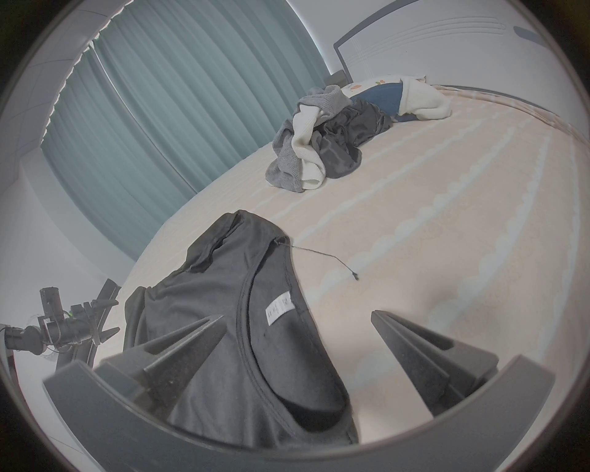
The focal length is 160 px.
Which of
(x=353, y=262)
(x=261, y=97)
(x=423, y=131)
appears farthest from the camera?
(x=261, y=97)

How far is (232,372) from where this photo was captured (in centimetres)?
10.7

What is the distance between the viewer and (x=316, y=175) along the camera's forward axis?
0.824ft

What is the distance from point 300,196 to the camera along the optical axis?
0.266 meters

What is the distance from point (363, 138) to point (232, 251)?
13.60 inches

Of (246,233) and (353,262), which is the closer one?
(353,262)

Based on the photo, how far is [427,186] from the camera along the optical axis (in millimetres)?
147

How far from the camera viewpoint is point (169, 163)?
4.012 ft

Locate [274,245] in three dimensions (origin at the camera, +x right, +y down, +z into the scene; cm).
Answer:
(-2.5, 1.2, 20.2)

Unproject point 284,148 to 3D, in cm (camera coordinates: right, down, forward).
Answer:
(-1.9, -17.1, 28.8)

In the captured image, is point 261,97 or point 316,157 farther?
point 261,97

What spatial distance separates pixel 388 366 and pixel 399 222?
0.124 metres

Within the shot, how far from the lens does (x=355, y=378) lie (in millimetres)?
79

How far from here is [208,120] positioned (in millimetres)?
1102

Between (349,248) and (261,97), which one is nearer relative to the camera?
(349,248)

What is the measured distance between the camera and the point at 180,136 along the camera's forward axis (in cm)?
111.4

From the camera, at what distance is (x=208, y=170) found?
1378mm

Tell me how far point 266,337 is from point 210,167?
65.26 inches

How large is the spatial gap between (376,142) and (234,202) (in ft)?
1.257

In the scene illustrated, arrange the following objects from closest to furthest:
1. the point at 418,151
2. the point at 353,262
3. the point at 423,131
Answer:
the point at 353,262 < the point at 418,151 < the point at 423,131

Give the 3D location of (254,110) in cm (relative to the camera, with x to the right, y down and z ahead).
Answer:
(-35.0, -109.8, 114.3)

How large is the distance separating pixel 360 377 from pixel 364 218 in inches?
5.74

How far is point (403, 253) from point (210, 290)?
0.766 ft
